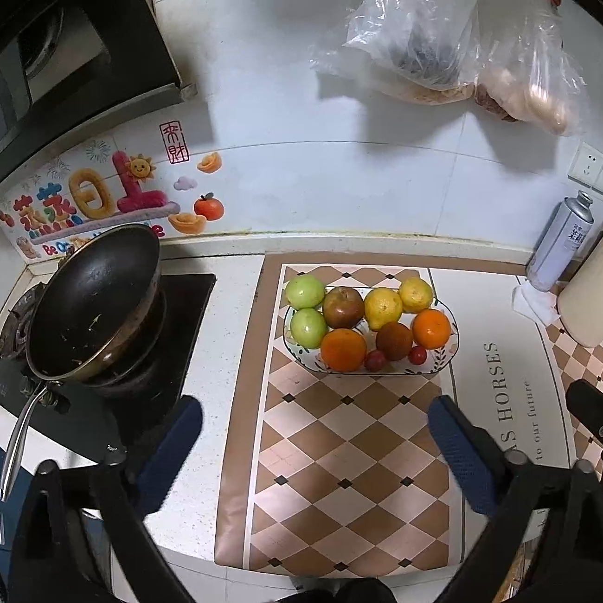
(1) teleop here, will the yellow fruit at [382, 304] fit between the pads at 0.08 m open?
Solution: Yes.
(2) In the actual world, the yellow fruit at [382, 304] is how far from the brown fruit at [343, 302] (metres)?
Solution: Roughly 0.057 m.
